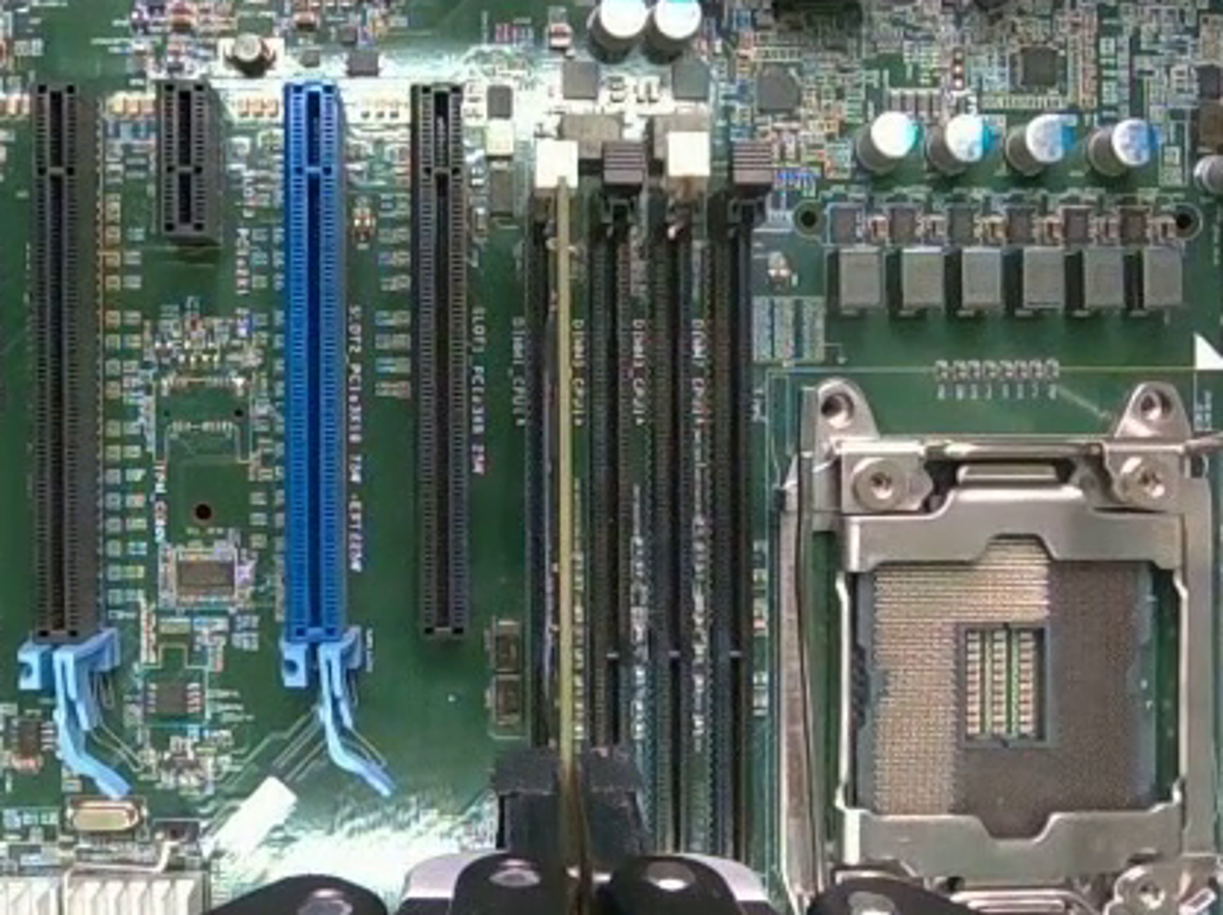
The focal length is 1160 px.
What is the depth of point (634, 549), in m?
0.194
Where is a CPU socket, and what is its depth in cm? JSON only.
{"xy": [1007, 590], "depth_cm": 19.5}
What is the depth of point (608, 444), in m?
0.194
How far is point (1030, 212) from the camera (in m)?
0.198
